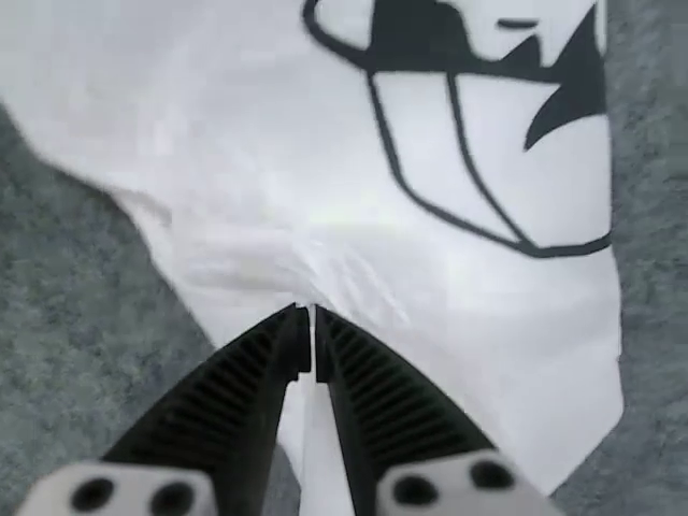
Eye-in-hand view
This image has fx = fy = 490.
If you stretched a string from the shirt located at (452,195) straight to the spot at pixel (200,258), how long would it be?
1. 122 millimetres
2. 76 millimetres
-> 2.
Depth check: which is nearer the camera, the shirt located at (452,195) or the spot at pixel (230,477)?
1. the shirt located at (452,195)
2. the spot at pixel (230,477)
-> 2.
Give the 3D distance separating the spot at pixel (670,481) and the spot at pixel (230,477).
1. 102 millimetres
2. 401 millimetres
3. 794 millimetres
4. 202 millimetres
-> 4.
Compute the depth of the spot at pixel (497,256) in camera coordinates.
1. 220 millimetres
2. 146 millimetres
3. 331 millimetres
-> 2.
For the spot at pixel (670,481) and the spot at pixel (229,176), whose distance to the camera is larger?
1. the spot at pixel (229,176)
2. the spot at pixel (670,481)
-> 2.
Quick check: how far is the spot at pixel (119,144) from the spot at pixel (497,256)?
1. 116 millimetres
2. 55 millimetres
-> 1.
